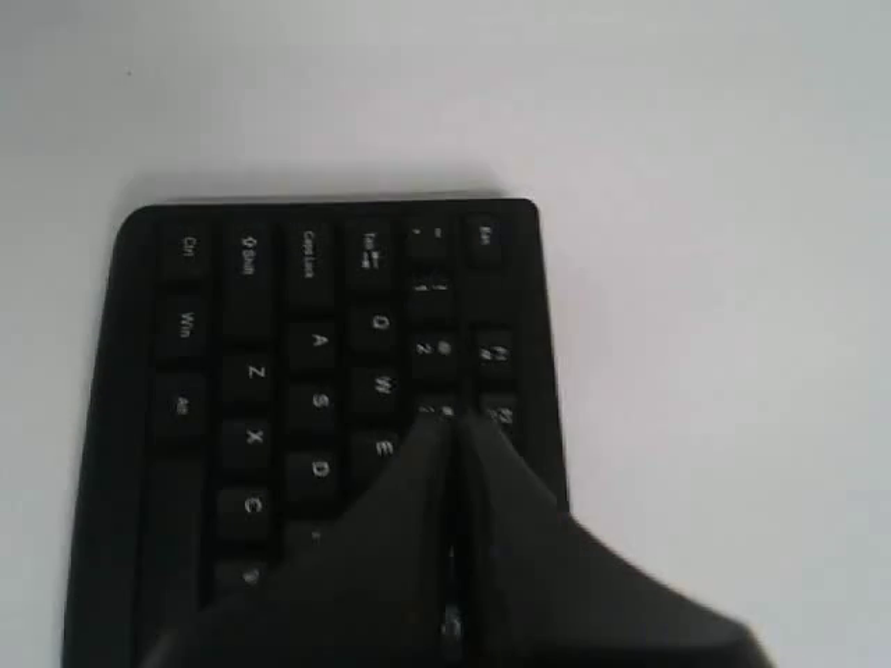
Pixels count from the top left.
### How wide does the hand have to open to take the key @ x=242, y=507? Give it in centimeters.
About 1.5 cm

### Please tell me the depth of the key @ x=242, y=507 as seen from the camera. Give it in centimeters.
About 19.7 cm

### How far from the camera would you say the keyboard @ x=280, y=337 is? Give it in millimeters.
About 212 mm

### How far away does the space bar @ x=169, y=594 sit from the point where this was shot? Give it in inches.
About 7.5 in

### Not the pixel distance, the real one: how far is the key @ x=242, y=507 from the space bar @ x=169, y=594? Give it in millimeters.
About 29 mm

